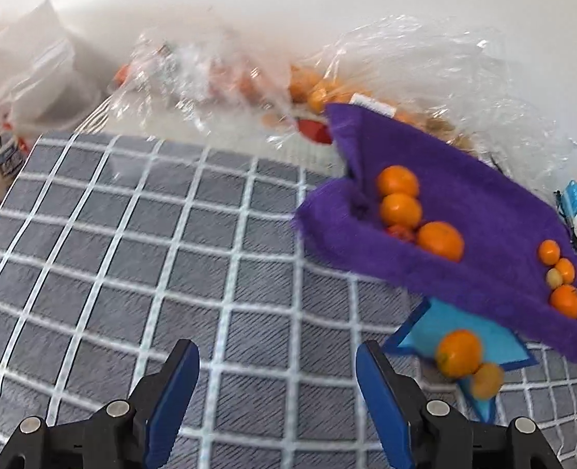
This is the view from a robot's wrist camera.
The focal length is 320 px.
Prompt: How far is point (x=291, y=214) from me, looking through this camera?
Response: 24.1cm

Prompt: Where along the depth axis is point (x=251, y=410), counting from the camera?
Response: 14.6cm

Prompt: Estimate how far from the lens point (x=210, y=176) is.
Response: 24.8cm

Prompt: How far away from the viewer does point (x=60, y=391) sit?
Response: 12.1cm

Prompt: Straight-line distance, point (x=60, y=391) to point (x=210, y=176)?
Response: 18.9cm

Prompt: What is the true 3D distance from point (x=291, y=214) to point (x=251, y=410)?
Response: 14.4cm

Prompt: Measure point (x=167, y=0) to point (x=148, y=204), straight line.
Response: 35.9cm

